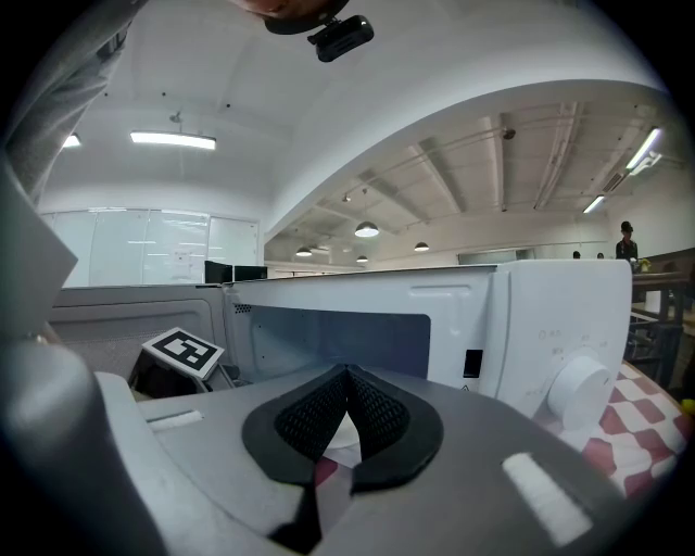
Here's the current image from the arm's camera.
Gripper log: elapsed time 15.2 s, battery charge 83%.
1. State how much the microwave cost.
Can't tell from the photo.
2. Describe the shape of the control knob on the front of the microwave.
The knob is round.
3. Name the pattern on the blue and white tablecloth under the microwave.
It's red and white, with a checkered pattern.
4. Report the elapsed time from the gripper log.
The elapsed time is 15.2 s.
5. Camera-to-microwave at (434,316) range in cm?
10 centimetres
